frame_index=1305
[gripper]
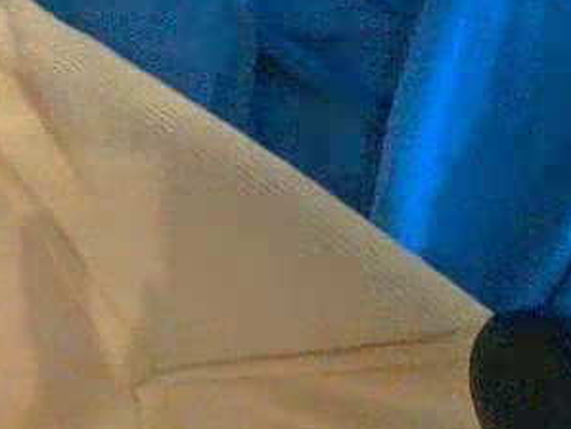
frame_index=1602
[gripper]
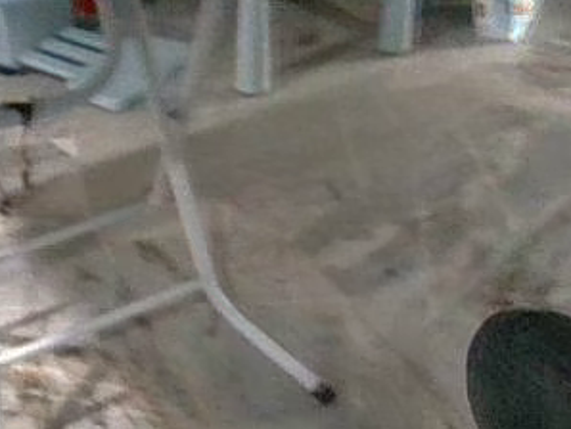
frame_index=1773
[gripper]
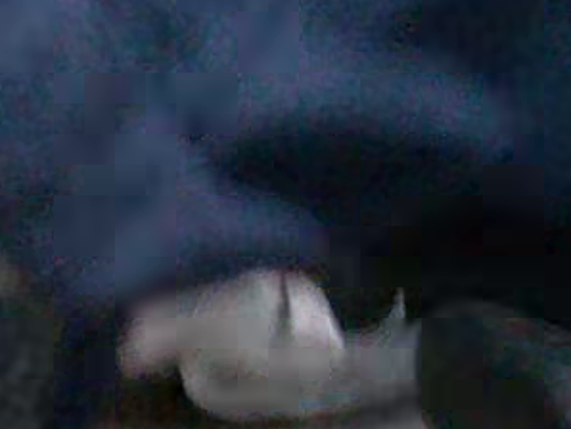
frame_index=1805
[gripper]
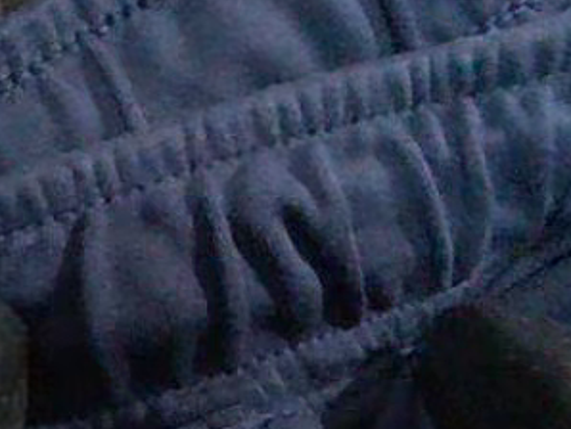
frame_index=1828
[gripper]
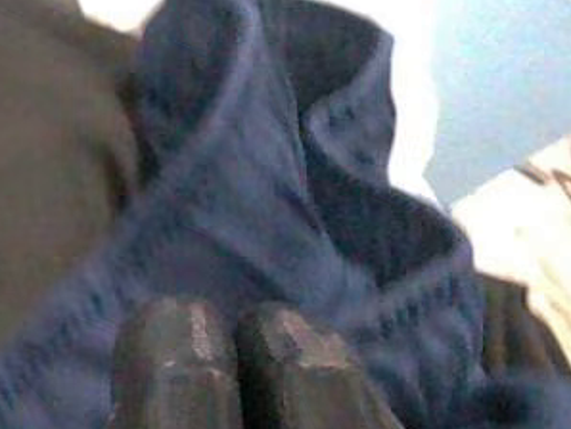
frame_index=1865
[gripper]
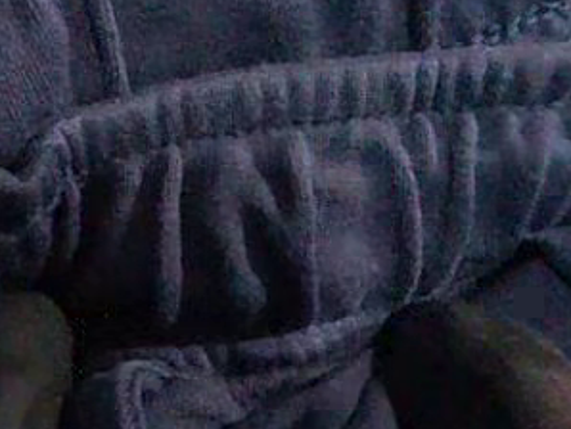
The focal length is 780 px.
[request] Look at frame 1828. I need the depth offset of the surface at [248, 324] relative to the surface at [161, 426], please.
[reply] 0.9 inches
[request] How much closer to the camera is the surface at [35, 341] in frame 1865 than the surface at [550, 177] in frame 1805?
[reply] 1.6 inches
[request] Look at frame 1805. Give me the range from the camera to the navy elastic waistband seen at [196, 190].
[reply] 3.9 inches
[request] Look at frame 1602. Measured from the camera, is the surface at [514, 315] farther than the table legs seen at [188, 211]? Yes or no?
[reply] no
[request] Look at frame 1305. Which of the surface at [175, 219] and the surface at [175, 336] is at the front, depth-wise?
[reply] the surface at [175, 219]
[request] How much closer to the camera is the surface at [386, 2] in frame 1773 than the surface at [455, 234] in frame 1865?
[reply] 0.9 inches
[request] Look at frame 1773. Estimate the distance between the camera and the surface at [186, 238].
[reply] 4.0 inches
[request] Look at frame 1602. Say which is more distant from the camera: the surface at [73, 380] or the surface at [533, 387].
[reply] the surface at [73, 380]
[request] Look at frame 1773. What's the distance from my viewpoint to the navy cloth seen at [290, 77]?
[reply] 3.7 inches
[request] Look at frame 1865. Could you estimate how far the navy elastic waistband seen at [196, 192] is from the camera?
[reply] 3.9 inches
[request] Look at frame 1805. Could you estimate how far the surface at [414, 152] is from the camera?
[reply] 4.2 inches
